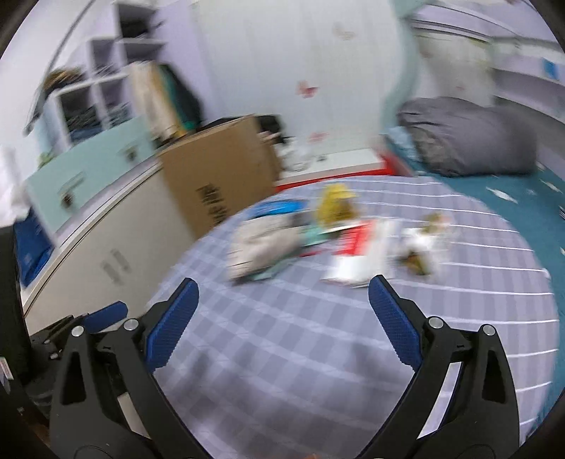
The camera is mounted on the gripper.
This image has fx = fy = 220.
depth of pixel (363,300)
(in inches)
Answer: 8.1
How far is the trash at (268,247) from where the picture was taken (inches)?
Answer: 9.9
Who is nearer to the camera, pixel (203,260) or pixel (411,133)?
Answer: pixel (203,260)
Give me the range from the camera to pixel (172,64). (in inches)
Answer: 45.1
